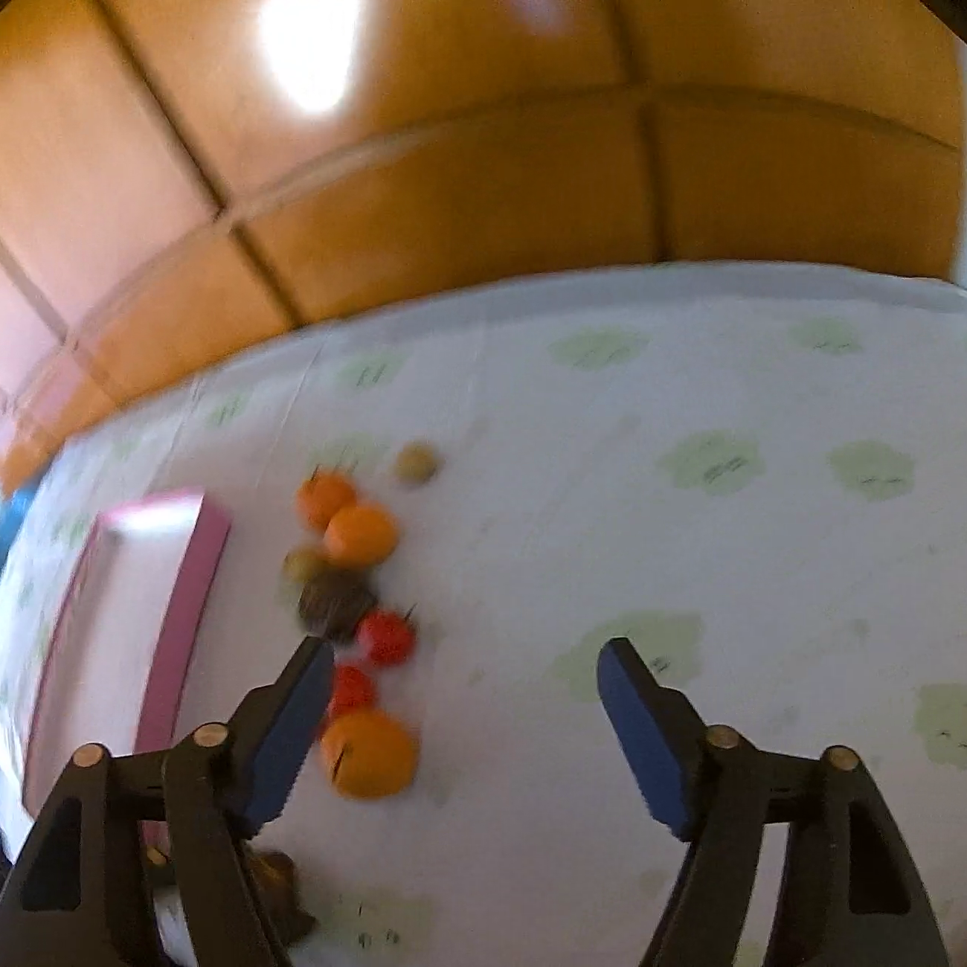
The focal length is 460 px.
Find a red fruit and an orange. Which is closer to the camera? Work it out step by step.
Red fruit: pixel (385, 636), depth ~ 19.8 cm
Orange: pixel (361, 535), depth ~ 22.4 cm
Compare the depths: 19.8 < 22.4
Closer: red fruit
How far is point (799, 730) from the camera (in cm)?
13.4
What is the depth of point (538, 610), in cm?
20.1
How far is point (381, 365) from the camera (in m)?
0.34
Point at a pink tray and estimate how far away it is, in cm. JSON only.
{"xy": [112, 676], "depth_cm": 25.0}
